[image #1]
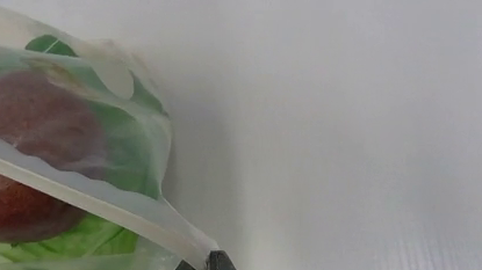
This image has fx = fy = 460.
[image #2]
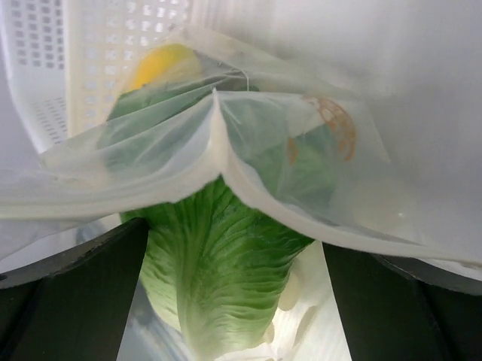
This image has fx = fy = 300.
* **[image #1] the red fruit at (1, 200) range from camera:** 17.3 cm
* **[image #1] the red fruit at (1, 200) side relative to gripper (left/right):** left
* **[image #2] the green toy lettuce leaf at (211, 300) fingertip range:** 3.9 cm
